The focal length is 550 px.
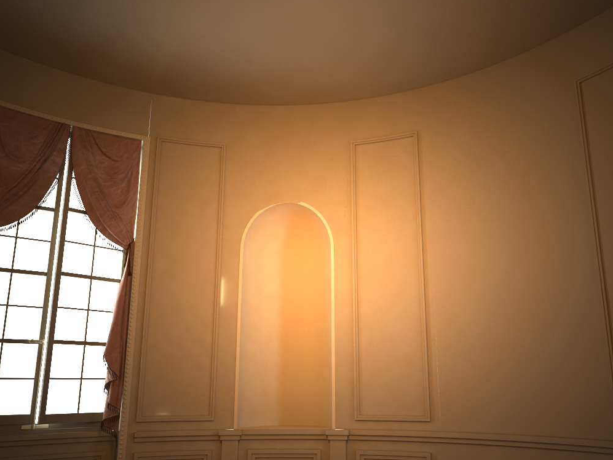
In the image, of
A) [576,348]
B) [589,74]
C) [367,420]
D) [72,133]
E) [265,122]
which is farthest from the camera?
[265,122]

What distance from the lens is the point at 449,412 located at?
4696 mm

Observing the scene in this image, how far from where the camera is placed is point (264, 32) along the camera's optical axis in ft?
15.8

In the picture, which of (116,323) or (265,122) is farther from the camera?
(265,122)

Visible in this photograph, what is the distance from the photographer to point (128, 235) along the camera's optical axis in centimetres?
538

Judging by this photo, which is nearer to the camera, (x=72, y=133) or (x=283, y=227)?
(x=72, y=133)

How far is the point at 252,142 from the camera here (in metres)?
5.92

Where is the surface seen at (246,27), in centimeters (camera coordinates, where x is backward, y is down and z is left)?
(-477, -172, 51)

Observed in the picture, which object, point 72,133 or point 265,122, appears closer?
point 72,133

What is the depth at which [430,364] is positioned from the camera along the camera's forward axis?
16.0 ft

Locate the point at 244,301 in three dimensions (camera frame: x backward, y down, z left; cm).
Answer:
(-556, 72, 63)

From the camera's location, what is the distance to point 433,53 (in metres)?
5.08

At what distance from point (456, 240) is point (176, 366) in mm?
2894

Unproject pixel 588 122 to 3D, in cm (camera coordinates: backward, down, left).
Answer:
(-442, -88, -230)

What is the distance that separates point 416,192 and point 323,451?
2633 millimetres

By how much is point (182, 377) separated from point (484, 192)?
332 cm

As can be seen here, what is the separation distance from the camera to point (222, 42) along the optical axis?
4.98 metres

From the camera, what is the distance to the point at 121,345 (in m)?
5.04

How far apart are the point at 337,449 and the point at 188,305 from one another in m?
1.97

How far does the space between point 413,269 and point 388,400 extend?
125cm

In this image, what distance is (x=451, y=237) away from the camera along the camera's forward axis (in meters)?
5.08

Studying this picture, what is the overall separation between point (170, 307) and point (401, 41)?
10.8 feet

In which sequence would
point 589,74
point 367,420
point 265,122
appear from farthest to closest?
point 265,122 > point 367,420 > point 589,74
